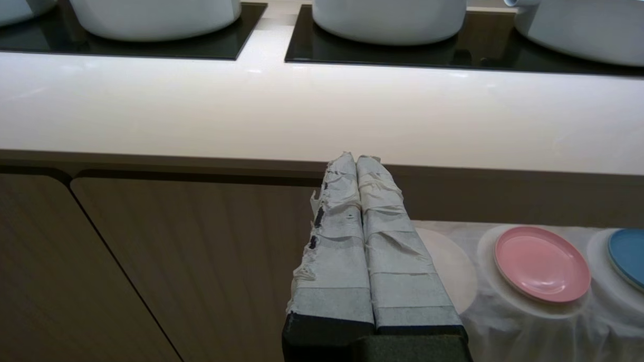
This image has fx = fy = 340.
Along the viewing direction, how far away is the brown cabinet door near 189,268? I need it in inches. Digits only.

20.8

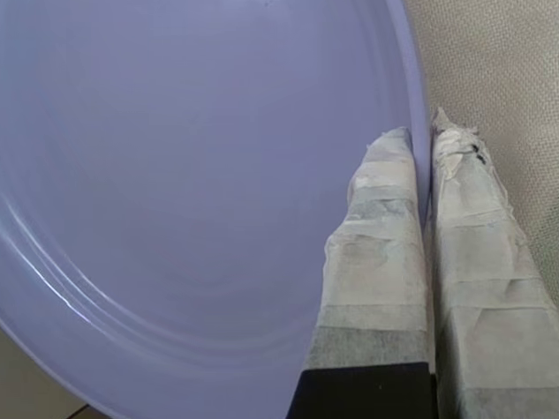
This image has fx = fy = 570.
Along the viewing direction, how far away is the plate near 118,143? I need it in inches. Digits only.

8.4

